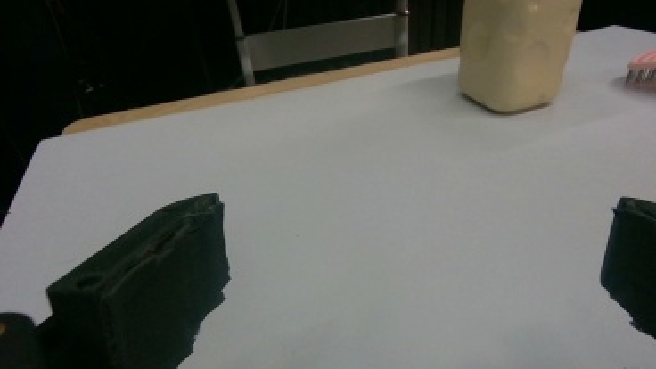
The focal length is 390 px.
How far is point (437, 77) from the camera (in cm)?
46.5
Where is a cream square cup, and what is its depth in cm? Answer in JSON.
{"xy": [521, 15], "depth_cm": 31.7}
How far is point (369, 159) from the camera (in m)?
0.316
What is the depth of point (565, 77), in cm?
45.4
